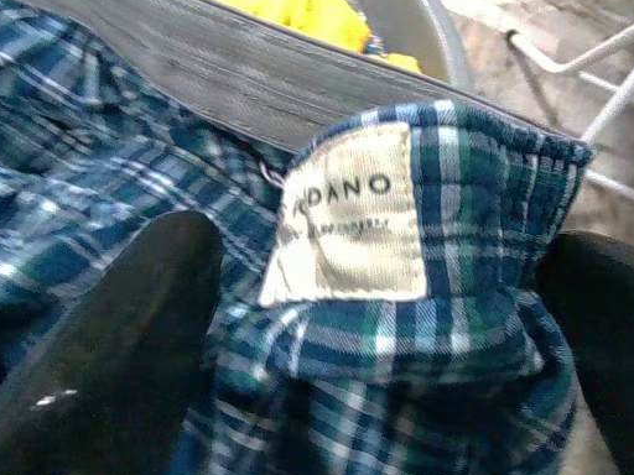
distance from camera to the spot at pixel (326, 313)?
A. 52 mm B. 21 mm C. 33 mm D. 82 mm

D. 82 mm

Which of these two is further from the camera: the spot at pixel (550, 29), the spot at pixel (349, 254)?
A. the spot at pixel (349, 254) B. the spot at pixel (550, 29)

B. the spot at pixel (550, 29)

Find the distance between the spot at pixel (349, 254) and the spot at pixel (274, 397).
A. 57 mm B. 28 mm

B. 28 mm

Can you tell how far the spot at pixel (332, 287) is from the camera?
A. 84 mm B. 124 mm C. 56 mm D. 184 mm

A. 84 mm

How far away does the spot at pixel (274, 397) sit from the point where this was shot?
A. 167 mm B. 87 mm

B. 87 mm

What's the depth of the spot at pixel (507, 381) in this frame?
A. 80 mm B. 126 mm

A. 80 mm

